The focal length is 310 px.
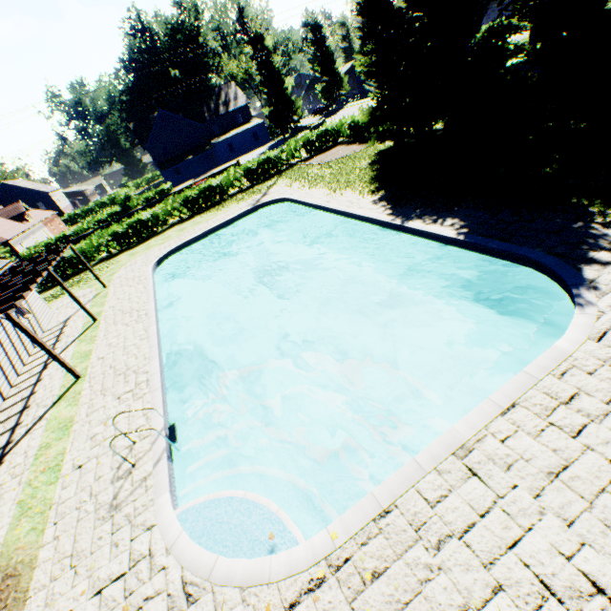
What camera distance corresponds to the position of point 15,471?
8.05 meters

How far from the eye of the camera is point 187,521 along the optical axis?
17.9 ft

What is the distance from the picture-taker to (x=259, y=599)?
13.6 feet

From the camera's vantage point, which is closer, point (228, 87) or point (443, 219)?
point (443, 219)

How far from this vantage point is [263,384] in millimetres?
10633

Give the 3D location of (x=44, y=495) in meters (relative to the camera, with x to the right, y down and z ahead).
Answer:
(-6.04, 4.41, 7.07)

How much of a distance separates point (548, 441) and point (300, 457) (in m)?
4.33

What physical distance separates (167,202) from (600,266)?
2772 cm

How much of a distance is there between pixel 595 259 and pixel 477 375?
12.0 ft

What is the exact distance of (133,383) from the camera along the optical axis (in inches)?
369

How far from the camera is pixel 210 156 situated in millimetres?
58062

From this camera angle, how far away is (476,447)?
4688mm

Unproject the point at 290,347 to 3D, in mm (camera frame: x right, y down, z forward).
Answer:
(-570, 1635, 11758)

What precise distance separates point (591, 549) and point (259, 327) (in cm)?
1183

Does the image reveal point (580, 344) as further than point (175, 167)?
No

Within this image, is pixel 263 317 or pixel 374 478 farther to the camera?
pixel 263 317

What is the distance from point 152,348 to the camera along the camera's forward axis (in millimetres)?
10570

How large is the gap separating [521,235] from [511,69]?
352 inches

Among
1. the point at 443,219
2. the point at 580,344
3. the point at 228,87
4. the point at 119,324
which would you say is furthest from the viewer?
the point at 228,87

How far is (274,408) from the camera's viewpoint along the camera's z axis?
29.5ft

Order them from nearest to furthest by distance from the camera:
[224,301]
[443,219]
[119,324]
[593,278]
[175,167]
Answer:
[593,278]
[443,219]
[119,324]
[224,301]
[175,167]

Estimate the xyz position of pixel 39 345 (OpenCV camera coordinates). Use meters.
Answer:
(-8.59, 1.28, 9.87)

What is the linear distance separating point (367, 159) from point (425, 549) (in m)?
21.5
